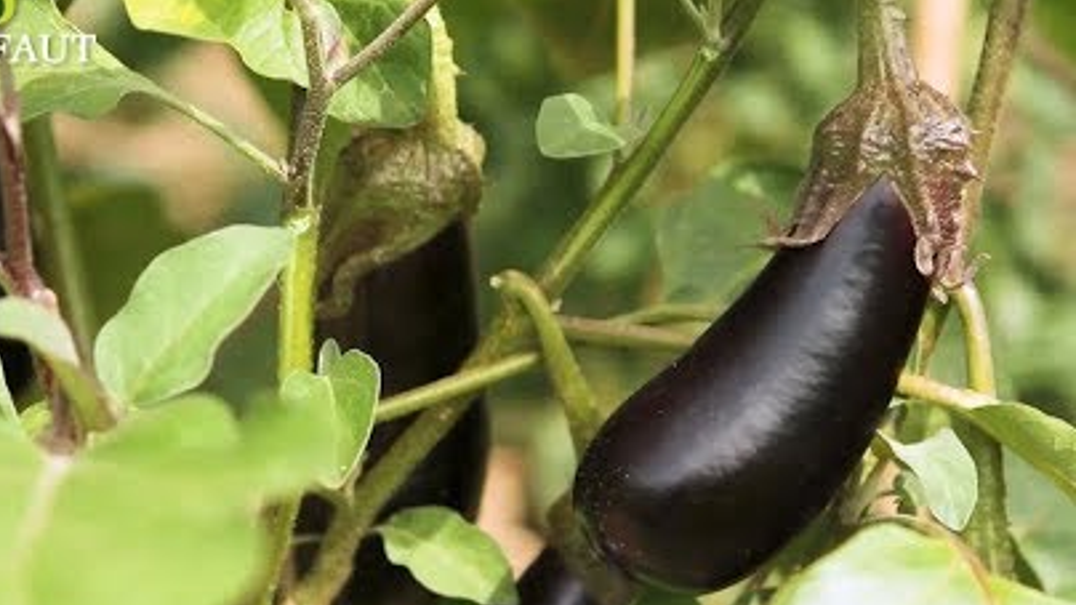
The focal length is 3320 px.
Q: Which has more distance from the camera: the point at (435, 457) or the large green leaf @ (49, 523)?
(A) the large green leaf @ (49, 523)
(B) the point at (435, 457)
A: B
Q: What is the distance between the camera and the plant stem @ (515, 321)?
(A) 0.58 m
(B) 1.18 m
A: B
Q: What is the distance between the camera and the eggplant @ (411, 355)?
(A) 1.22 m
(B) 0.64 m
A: A
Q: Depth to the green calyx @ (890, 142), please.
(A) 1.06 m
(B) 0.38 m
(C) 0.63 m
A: A
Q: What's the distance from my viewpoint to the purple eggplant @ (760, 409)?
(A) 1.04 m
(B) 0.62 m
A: A
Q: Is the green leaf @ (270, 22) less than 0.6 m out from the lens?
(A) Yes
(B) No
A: B
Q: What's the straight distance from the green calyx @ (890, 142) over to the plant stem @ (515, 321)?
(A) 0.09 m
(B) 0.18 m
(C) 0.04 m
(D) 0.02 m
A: B
